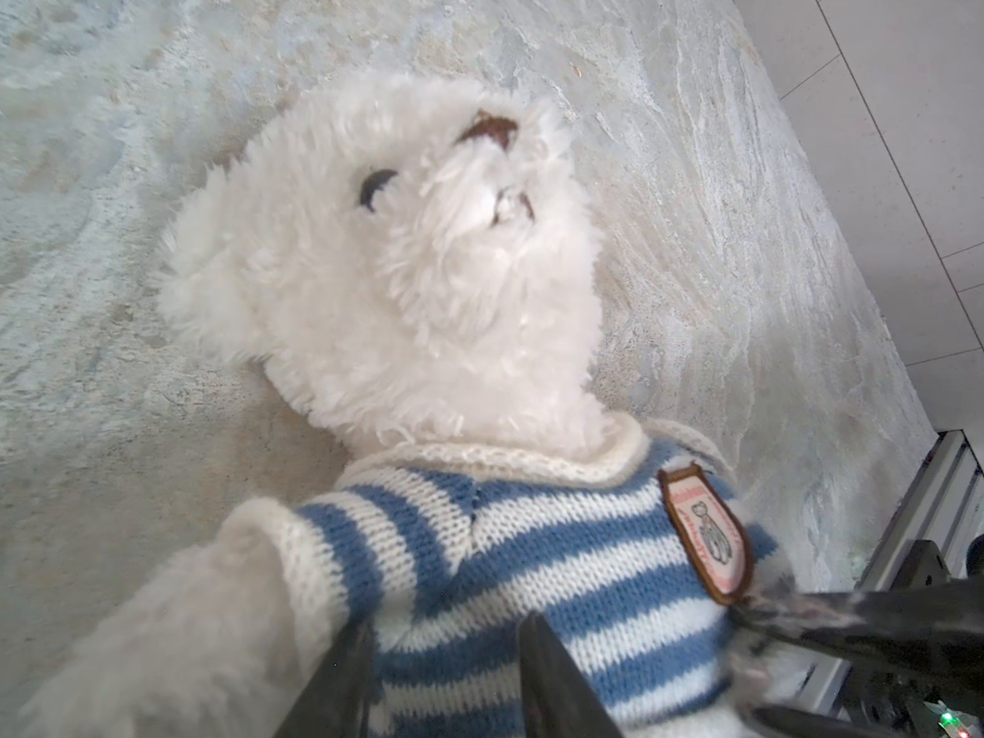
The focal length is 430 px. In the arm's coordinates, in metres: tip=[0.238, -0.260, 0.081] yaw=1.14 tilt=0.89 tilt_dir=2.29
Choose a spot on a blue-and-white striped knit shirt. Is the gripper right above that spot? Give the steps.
Blue-and-white striped knit shirt: pixel (430, 552)
Where the gripper would land: (441, 637)
Gap right in the picture ≈ -0.005 m
Gap up in the picture ≈ 0.016 m
Picture right, in the arm's axes = (cos(yaw), sin(yaw)) = (cos(1.14), sin(1.14)) = (0.418, 0.909)
Picture up, in the arm's axes = (-sin(yaw), cos(yaw)) = (-0.909, 0.418)
Move = gap right × picture right + gap up × picture up = -0.005 × (0.418, 0.909) + 0.016 × (-0.909, 0.418) = (-0.017, 0.002) m
Target = tip + move = (0.238, -0.260) + (-0.017, 0.002) = (0.221, -0.258) m
Length of the move = √((-0.017)² + 0.002²) = 0.017 m
Lined up (within 0.02 m)? 0.017 < 0.02, so yes
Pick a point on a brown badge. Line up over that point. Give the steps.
Brown badge: pixel (711, 534)
Where the gripper would land: (441, 637)
Gap right in the picture ≈ 0.077 m
Gap up in the picture ≈ 0.020 m
Picture right, in the arm's axes = (cos(yaw), sin(yaw)) = (cos(1.14), sin(1.14)) = (0.418, 0.909)
Picture up, in the arm's axes = (-sin(yaw), cos(yaw)) = (-0.909, 0.418)
Move = gap right × picture right + gap up × picture up = 0.077 × (0.418, 0.909) + 0.020 × (-0.909, 0.418) = (0.014, 0.078) m
Target = tip + move = (0.238, -0.260) + (0.014, 0.078) = (0.252, -0.182) m
Length of the move = √(0.014² + 0.078²) = 0.079 m
Lined up before moving (within 0.02 m)? 0.079 ≥ 0.02, so no
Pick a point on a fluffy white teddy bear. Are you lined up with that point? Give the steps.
Fluffy white teddy bear: pixel (383, 257)
Where the gripper would land: (441, 637)
Gap right in the picture ≈ -0.017 m
Gap up in the picture ≈ 0.083 m
Picture right, in the arm's axes = (cos(yaw), sin(yaw)) = (cos(1.14), sin(1.14)) = (0.418, 0.909)
Picture up, in the arm's axes = (-sin(yaw), cos(yaw)) = (-0.909, 0.418)
Move = gap right × picture right + gap up × picture up = -0.017 × (0.418, 0.909) + 0.083 × (-0.909, 0.418) = (-0.083, 0.019) m
Target = tip + move = (0.238, -0.260) + (-0.083, 0.019) = (0.155, -0.241) m
Length of the move = √((-0.083)² + 0.019²) = 0.085 m
Lined up (within 0.02 m)? 0.085 ≥ 0.02, so no
